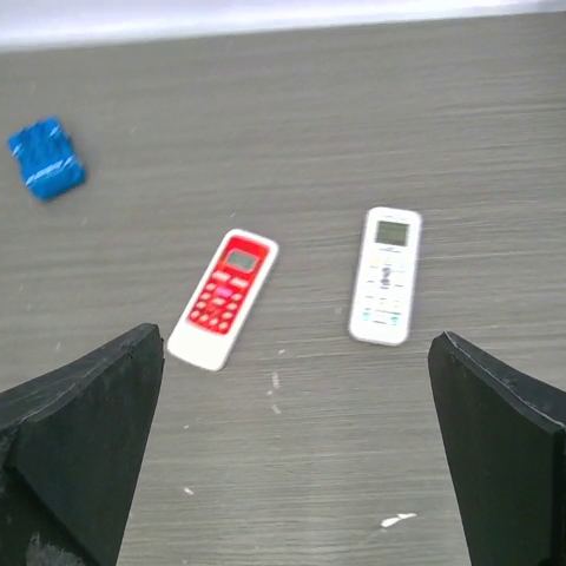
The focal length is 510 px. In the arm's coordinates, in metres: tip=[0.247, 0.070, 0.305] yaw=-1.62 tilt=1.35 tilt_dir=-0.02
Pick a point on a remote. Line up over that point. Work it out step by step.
Remote: pixel (209, 324)
Spot straight below the gripper: (334, 467)
Gap right in the image ≈ -0.110 m
Gap up in the image ≈ 0.121 m
Image right, in the arm's axes = (cos(yaw), sin(yaw)) = (cos(-1.62), sin(-1.62)) = (-0.049, -0.999)
Image up, in the arm's axes = (-sin(yaw), cos(yaw)) = (0.999, -0.049)
Move = gap right × image right + gap up × image up = -0.110 × (-0.049, -0.999) + 0.121 × (0.999, -0.049) = (0.126, 0.104) m
New position = tip + move = (0.247, 0.070) + (0.126, 0.104) = (0.373, 0.174) m
Length of the move = √(0.126² + 0.104²) = 0.163 m
Lined up to begin with (within 0.02 m)? 0.163 ≥ 0.02, so no
